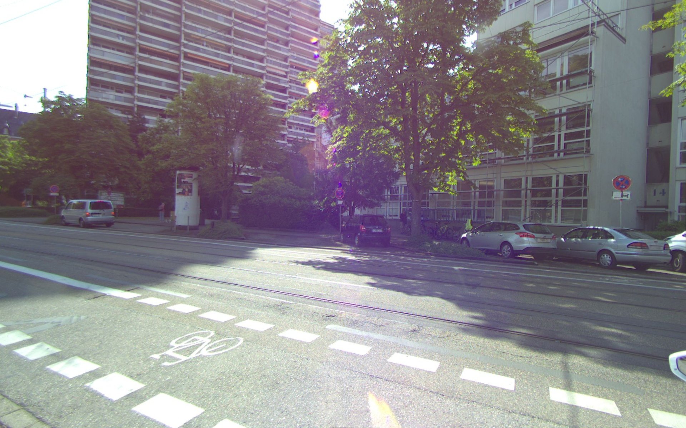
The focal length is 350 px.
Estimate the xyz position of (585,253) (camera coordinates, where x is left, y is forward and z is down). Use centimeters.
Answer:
(-878, 1286, 130)

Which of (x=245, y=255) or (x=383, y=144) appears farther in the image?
(x=383, y=144)

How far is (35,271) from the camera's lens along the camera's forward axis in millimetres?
7030

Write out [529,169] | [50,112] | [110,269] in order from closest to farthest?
[110,269]
[529,169]
[50,112]

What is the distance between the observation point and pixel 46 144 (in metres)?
29.1

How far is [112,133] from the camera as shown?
31.9 meters

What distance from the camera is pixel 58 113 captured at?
30.1m

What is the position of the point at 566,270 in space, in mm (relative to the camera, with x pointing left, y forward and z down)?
(-6028, 9615, 1432)

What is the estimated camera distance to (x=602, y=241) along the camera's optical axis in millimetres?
12200

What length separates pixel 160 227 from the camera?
25.3 metres

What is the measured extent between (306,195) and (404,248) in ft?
49.7

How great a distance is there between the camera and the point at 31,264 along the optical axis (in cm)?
777

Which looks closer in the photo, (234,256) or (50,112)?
(234,256)

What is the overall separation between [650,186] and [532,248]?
669 inches

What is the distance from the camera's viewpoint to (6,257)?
8.67m

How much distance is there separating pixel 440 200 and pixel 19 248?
24.8 metres

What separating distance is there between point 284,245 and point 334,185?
889 cm

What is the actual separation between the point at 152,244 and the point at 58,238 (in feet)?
15.9

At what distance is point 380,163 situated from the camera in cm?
2410

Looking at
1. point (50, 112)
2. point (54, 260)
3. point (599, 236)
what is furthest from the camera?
point (50, 112)

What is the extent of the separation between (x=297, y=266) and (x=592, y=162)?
18421 mm

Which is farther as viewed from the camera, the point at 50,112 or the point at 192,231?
the point at 50,112

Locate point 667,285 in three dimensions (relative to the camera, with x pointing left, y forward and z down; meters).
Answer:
(-6.98, 7.64, 1.45)
